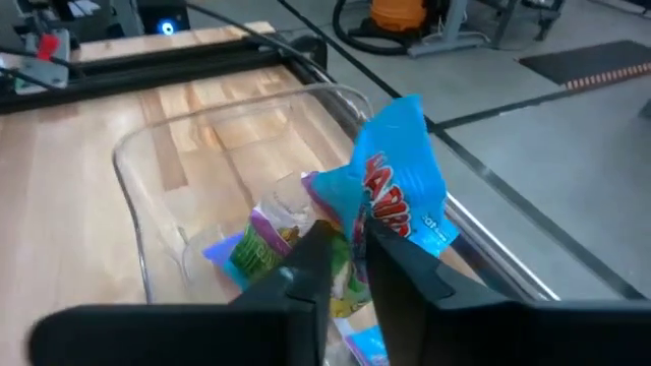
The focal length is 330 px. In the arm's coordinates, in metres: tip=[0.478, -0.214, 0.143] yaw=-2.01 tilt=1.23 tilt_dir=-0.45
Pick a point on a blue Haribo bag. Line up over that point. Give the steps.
Blue Haribo bag: pixel (399, 188)
Going straight down, the gripper lands: below the image
Offset right in the image ≈ 0.013 m
Offset up in the image ≈ 0.007 m
Image right, in the arm's axes = (cos(yaw), sin(yaw)) = (cos(-2.01), sin(-2.01)) = (-0.425, -0.905)
Image up, in the arm's axes = (-sin(yaw), cos(yaw)) = (0.905, -0.425)
Move = offset right * image right + offset up * image up = 0.013 * (-0.425, -0.905) + 0.007 * (0.905, -0.425) = (0.001, -0.015) m
Target = tip + move = (0.478, -0.214) + (0.001, -0.015) = (0.479, -0.229) m
Length of the move = sqrt(0.001^2 + (-0.015)^2) = 0.015 m
Lined up before moving (within 0.02 m)? 0.015 < 0.02, so yes
